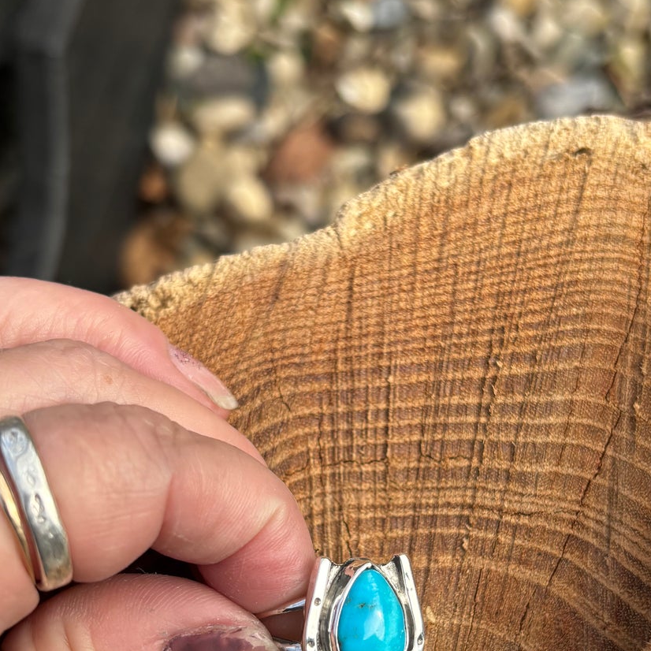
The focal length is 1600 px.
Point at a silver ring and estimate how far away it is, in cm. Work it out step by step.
Pixel: (33, 502)
Edge pixels: (6, 418), (62, 587)
Span in pixels = sqrt((62 - 6)**2 + (587 - 418)**2) = 178 px
Real span ~ 2.0 cm
Distance = focal length * real span / span in pixels = 1600 * 2.0 / 178 = 18.0 cm
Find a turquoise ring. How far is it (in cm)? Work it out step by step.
Pixel: (355, 628)
Edge pixels: (262, 620), (423, 634)
Span in pixels = sqrt((423 - 262)**2 + (634 - 620)**2) = 162 px
Real span ~ 2.0 cm
Distance = focal length * real span / span in pixels = 1600 * 2.0 / 162 = 19.8 cm
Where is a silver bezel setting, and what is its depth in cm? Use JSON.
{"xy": [331, 614], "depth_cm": 19.8}
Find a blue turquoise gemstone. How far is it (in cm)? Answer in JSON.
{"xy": [372, 625], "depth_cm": 19.5}
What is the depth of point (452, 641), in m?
0.207
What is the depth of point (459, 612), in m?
0.207
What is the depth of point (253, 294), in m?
0.227
